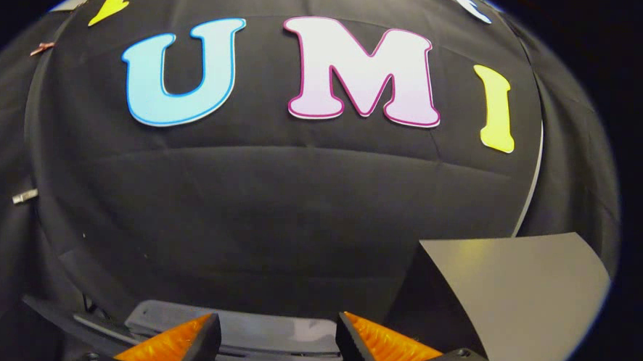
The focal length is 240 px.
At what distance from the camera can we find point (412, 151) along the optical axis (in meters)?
0.398

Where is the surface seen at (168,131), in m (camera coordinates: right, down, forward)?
(-0.253, -0.110, 0.340)

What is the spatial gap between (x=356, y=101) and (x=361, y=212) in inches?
8.54

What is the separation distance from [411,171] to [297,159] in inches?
7.94

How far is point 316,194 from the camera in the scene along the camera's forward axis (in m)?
0.399

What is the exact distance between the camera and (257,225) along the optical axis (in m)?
0.401

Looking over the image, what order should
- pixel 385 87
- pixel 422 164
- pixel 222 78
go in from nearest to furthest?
pixel 222 78
pixel 385 87
pixel 422 164

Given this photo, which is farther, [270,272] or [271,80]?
[270,272]

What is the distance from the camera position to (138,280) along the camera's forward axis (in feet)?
1.303

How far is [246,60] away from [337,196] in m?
0.302

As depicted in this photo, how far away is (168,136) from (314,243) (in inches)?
13.51

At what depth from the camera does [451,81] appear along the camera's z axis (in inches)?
14.53

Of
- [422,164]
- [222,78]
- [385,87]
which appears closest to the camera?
[222,78]

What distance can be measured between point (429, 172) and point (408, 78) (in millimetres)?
195

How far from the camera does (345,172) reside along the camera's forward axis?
0.394m

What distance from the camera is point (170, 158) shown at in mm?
352

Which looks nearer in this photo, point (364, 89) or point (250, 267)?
point (364, 89)

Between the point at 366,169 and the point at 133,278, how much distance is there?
597mm

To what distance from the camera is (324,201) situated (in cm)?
40.3

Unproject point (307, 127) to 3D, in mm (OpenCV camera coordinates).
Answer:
(-20, -98, 370)

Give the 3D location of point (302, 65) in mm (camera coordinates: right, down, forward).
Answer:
(-20, -214, 341)

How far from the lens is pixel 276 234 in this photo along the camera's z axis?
40.9cm
